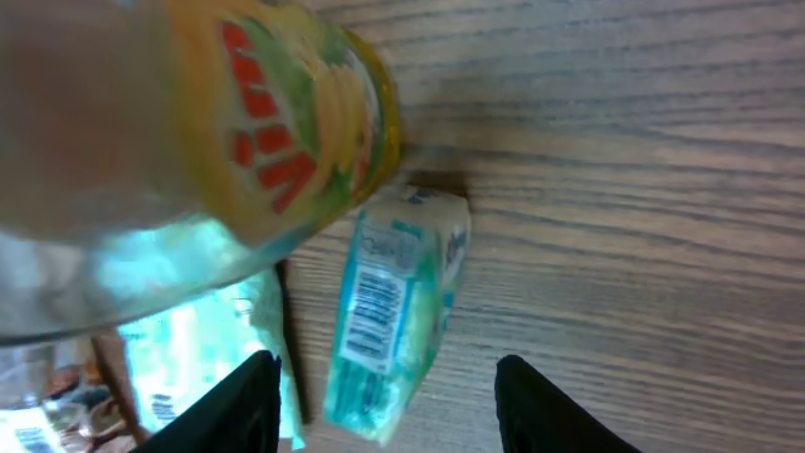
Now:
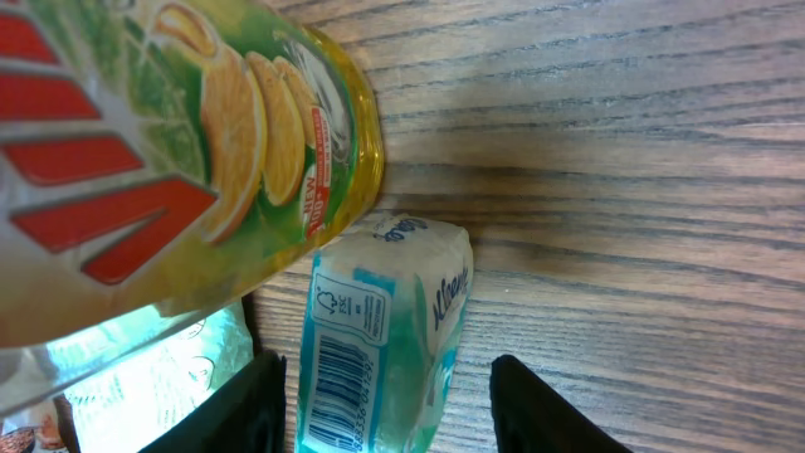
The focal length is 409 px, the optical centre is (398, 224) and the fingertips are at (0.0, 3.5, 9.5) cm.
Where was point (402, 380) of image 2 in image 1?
[422, 304]
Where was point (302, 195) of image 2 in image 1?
[354, 168]
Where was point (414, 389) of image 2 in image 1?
[429, 312]
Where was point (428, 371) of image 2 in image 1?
[438, 302]
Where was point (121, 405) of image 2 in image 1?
[168, 342]
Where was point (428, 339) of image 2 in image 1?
[441, 276]
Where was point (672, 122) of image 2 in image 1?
[627, 121]
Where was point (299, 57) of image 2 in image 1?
[352, 61]
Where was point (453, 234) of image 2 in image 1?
[458, 202]
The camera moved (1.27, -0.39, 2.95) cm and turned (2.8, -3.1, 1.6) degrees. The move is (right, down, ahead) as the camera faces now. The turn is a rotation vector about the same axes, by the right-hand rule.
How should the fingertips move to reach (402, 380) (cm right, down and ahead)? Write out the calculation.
Match in image 1: (422, 304)
Lens distortion: small
Corrected for the turn = (422, 304) rotated by (-2.8, 3.1, -1.6) degrees = (447, 324)
Shift in y = 324 − 380 = -56 px
Pixels from centre = 324 − 224 = 100 px
Depth = (focal length × move down − pixels from centre × move ahead) / shift = (409 × (-0.39) − 100 × 2.95) / (-56) = (-159.51 − 295) / (-56) = -454.51 / (-56) = 8.1 cm
Right of the camera = (x − centre x) × depth / focal length = (402 − 398) × 8.1 / 409 = 0.1 cm
Down from the camera = (y − centre y) × depth / focal length = (380 − 224) × 8.1 / 409 = 3.1 cm
Offset = (right, down, depth) − fingertips = (0.1, 3.1, 8.1) − (0.0, 3.5, 9.5) = (0.1, -0.4, -1.4) cm
Would the fingertips close on that exact spot? yes
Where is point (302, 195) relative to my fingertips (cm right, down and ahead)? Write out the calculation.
Match in image 1: (354, 168)
Lens distortion: small
Corrected for the turn = (354, 168) rotated by (-2.8, 3.1, -1.6) degrees = (375, 189)
Shift in x = 375 − 302 = 73 px
Pixels from centre = 375 − 398 = -23 px
Depth = (focal length × move right − pixels from centre × move ahead) / shift = (409 × 1.27 − (-23) × 2.95) / 73 = (519.43 − (-67.85)) / 73 = 587.28 / 73 = 8.0 cm
Right of the camera = (x − centre x) × depth / focal length = (302 − 398) × 8.0 / 409 = -1.9 cm
Down from the camera = (y − centre y) × depth / focal length = (195 − 224) × 8.0 / 409 = -0.6 cm
Offset = (right, down, depth) − fingertips = (-1.9, -0.6, 8.0) − (0.0, 3.5, 9.5) = (-1.9, -4.1, -1.5) cm
Would the fingertips close on that exact spot? no
